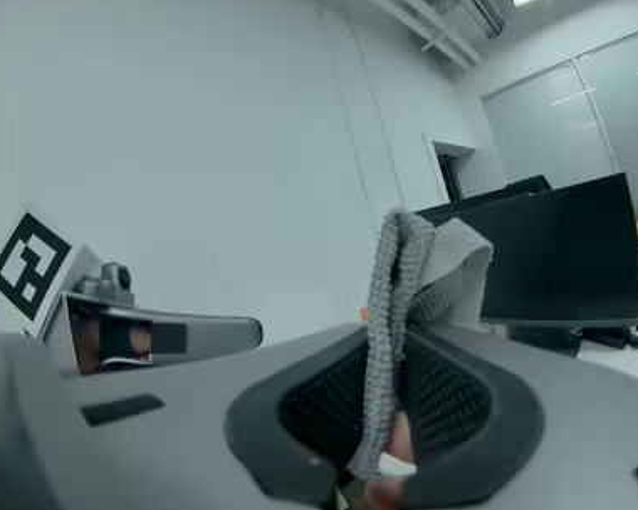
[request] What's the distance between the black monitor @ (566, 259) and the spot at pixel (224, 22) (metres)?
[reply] Roughly 1.69 metres
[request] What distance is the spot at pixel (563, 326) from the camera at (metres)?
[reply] Roughly 0.42 metres
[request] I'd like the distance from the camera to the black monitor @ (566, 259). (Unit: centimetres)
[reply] Roughly 38 centimetres
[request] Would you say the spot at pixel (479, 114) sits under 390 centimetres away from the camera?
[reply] Yes
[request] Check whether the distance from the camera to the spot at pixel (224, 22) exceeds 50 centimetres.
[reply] Yes
